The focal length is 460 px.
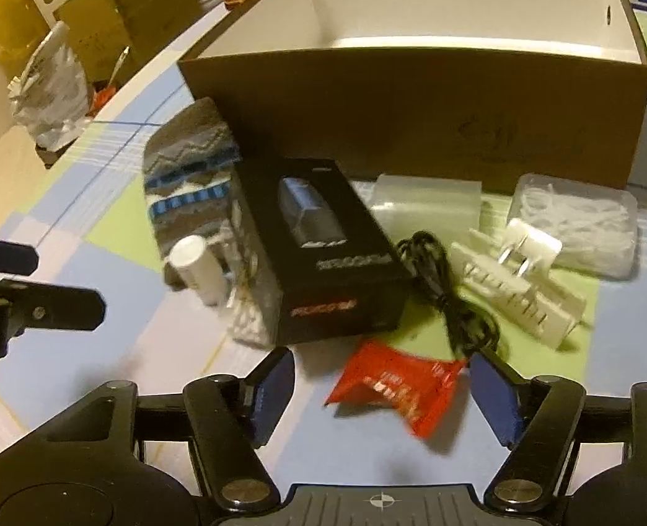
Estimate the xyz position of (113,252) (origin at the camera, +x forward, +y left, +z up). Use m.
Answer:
(0.395, 0.193, 0.008)

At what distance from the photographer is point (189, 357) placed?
11.97 inches

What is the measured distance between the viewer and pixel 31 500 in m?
0.050

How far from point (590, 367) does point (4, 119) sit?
6.492ft

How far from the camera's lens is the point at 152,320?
0.333 metres

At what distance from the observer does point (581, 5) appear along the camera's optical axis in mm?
367

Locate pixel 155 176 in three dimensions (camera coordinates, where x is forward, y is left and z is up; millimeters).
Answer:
(369, 143, 71)

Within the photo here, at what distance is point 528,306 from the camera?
240 mm

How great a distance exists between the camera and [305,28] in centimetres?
49.1

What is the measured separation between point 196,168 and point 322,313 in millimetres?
185

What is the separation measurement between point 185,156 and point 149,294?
11.3 centimetres

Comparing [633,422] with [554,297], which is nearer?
[633,422]

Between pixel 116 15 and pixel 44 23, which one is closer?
pixel 116 15

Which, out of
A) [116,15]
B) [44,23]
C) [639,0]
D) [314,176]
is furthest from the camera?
[44,23]

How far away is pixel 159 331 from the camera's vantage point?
32.5 centimetres

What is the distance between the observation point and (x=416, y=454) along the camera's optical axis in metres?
0.228

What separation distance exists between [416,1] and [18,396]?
21.77 inches
